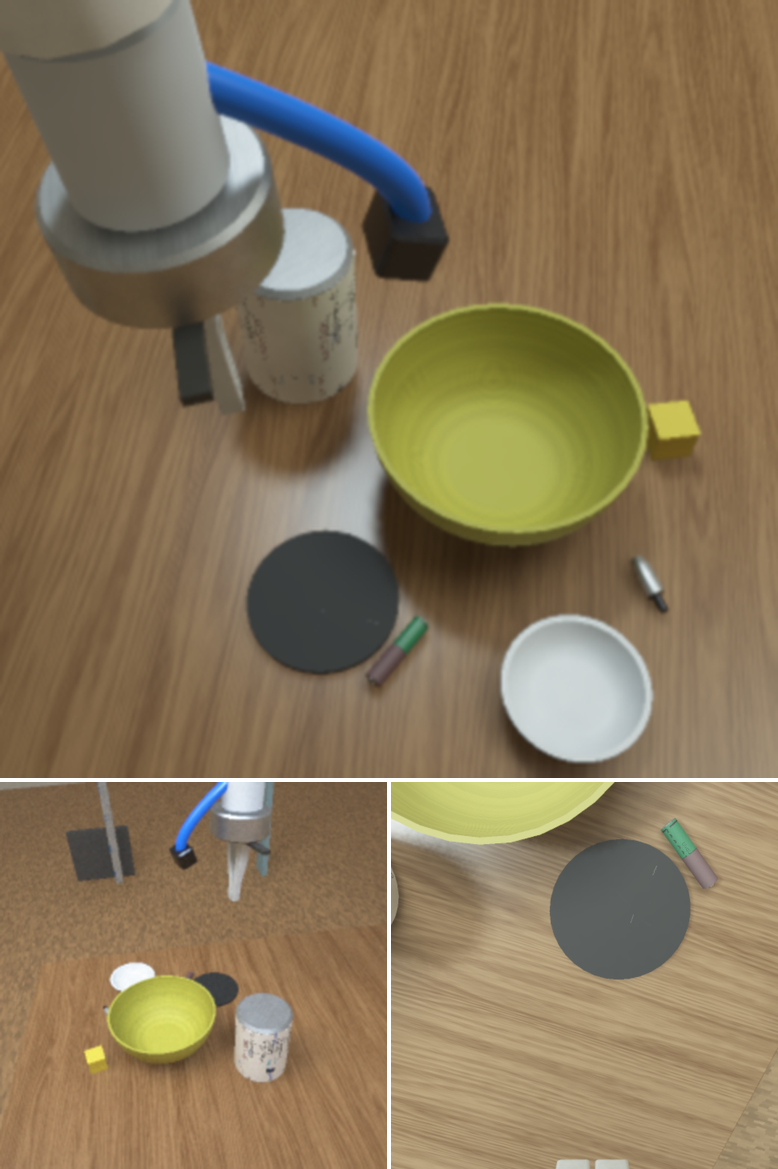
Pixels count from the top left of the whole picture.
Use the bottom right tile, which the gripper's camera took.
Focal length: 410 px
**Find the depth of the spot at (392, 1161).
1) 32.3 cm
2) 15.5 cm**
1

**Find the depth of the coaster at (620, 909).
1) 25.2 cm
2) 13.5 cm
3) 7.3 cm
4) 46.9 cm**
1

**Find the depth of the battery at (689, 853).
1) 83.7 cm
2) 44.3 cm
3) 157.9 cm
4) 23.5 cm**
4

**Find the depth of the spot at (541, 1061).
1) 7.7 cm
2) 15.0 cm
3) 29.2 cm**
3

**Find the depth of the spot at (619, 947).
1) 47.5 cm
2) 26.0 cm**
2

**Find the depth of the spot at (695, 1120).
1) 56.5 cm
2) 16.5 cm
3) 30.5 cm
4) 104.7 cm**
3

